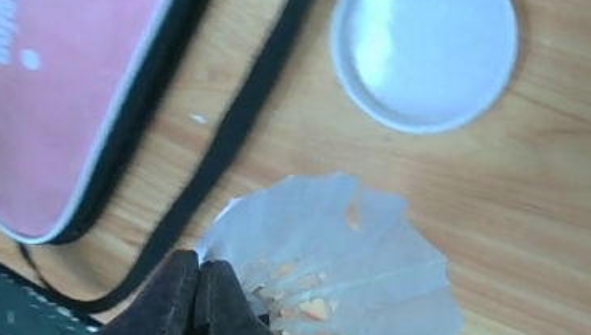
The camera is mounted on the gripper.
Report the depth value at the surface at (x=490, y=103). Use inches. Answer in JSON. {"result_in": 10.0}
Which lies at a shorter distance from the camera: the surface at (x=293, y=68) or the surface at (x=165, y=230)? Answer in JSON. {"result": "surface at (x=293, y=68)"}
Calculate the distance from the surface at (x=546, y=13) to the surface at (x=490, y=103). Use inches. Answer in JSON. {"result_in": 1.4}
